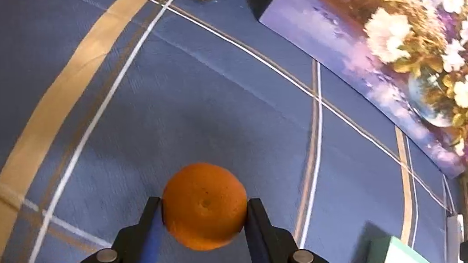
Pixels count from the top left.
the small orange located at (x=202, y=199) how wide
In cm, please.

Around 3 cm across.

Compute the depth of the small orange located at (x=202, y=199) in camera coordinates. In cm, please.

10 cm or so.

